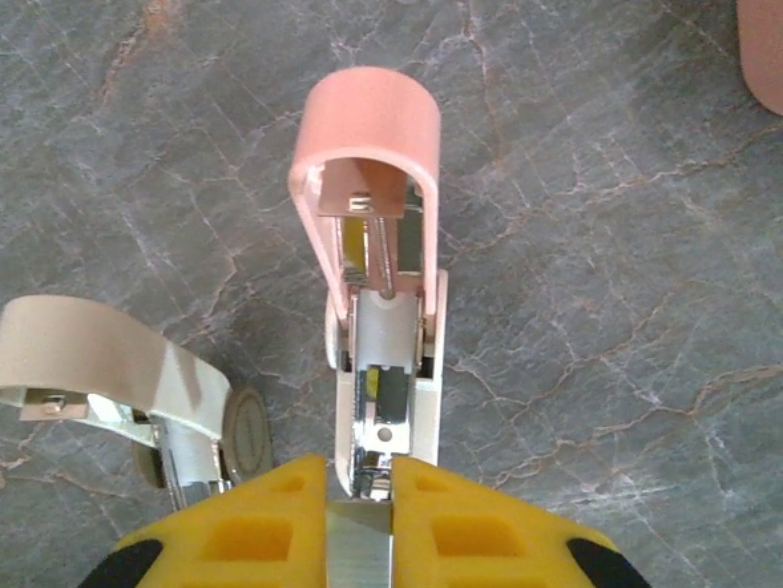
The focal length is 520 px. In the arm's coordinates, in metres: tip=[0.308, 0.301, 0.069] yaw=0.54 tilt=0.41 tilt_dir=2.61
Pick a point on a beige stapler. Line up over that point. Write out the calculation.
Beige stapler: at (105, 366)
Spot straight below the gripper: (392, 421)
Offset right in the picture ≈ -0.042 m
Offset up in the picture ≈ 0.023 m
Picture right, in the arm's axes = (cos(yaw), sin(yaw)) = (cos(0.54), sin(0.54)) = (0.858, 0.514)
Picture up, in the arm's axes = (-sin(yaw), cos(yaw)) = (-0.514, 0.858)
Move = offset right × picture right + offset up × picture up = -0.042 × (0.858, 0.514) + 0.023 × (-0.514, 0.858) = (-0.048, -0.002) m
Goal = tip + move = (0.308, 0.301) + (-0.048, -0.002) = (0.260, 0.299) m
Length of the move = √((-0.048)² + (-0.002)²) = 0.048 m
Lined up before the move (within 0.02 m)? 0.048 ≥ 0.02, so no
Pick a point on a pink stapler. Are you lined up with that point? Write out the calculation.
Pink stapler: at (371, 147)
Spot straight below the gripper: (392, 421)
Offset right in the picture ≈ 0.004 m
Offset up in the picture ≈ 0.056 m
Picture right, in the arm's axes = (cos(yaw), sin(yaw)) = (cos(0.54), sin(0.54)) = (0.858, 0.514)
Picture up, in the arm's axes = (-sin(yaw), cos(yaw)) = (-0.514, 0.858)
Move = offset right × picture right + offset up × picture up = 0.004 × (0.858, 0.514) + 0.056 × (-0.514, 0.858) = (-0.025, 0.050) m
Goal = tip + move = (0.308, 0.301) + (-0.025, 0.050) = (0.283, 0.351) m
Length of the move = √((-0.025)² + 0.050²) = 0.056 m
Lined up (within 0.02 m)? 0.056 ≥ 0.02, so no
